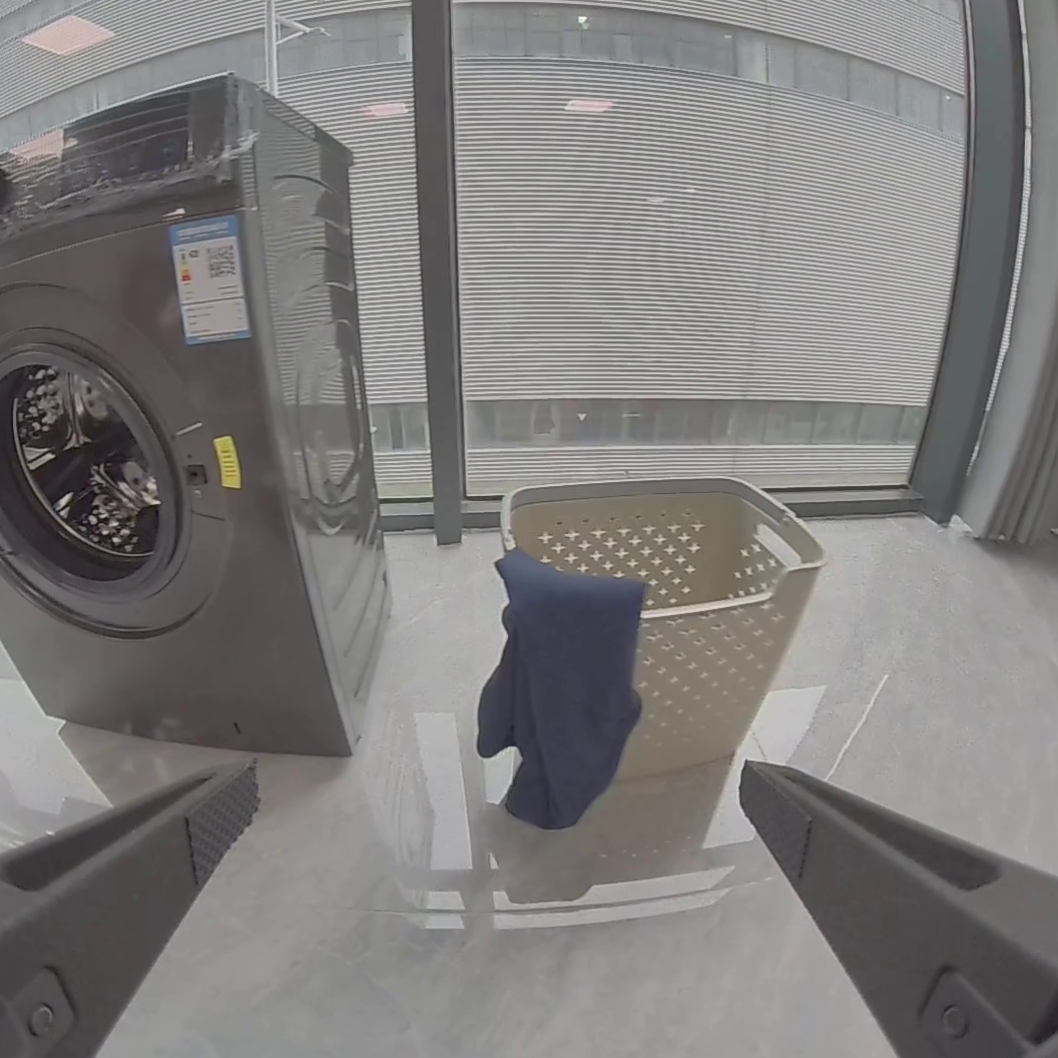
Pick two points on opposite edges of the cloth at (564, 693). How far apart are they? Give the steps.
Physical size ~ 17.0 cm
Opposite edges: (486, 683), (640, 703)
Size in the image = sqrt((640 - 486)**2 + (703 - 683)**2) = 155 px
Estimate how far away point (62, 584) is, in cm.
56.9
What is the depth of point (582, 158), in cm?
100.2
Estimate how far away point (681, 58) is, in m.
0.89
